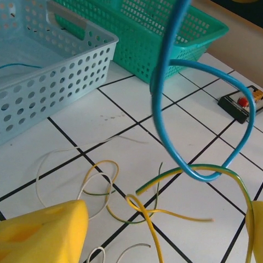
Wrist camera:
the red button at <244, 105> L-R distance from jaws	Right 0.160 m.
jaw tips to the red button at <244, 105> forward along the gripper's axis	0.350 m.
